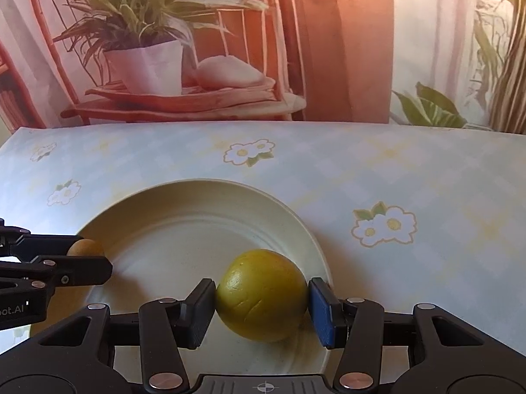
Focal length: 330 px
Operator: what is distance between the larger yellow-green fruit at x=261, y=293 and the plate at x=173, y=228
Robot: Straight line: 12.9 centimeters.
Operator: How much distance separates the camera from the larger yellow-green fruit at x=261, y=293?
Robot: Approximately 12.0 centimeters.
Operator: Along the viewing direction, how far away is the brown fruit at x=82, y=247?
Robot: Around 18.2 centimeters.
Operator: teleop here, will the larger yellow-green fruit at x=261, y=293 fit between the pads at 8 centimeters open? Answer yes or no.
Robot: Yes.
